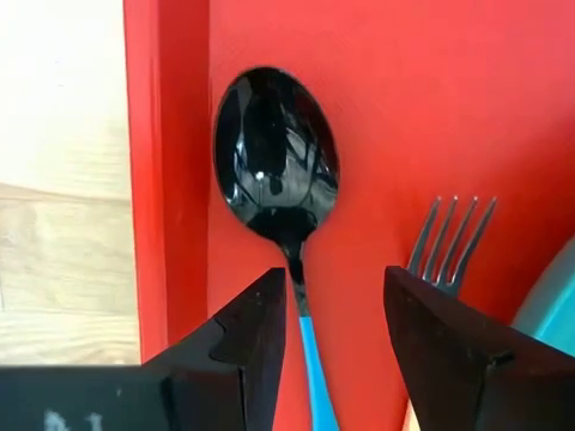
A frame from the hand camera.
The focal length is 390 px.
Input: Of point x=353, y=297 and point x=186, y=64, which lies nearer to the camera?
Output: Point x=186, y=64.
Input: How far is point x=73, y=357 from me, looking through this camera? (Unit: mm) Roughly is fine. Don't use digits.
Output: One hundred fifty-six millimetres.
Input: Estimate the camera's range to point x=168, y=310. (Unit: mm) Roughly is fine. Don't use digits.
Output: One hundred thirty-four millimetres.
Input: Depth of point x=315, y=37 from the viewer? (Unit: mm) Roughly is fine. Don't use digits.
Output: One hundred thirty millimetres.
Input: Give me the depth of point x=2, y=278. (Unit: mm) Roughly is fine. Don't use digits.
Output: One hundred forty-four millimetres.
